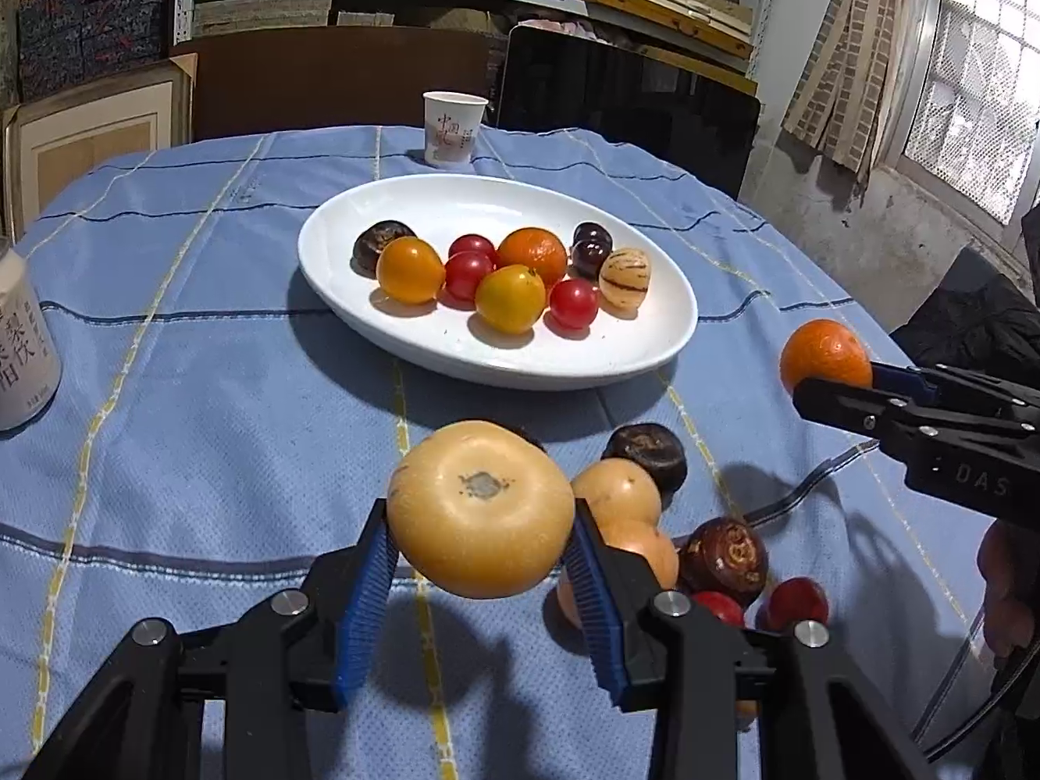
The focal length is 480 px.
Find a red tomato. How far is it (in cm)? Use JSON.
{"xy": [574, 300], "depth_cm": 26.7}
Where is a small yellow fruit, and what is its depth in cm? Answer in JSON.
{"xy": [626, 272], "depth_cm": 28.7}
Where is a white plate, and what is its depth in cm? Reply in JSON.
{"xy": [444, 205], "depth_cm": 36.5}
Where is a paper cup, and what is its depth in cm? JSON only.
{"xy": [453, 117], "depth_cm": 45.4}
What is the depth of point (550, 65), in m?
1.10
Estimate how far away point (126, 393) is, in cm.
20.0
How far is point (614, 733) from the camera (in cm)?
13.1
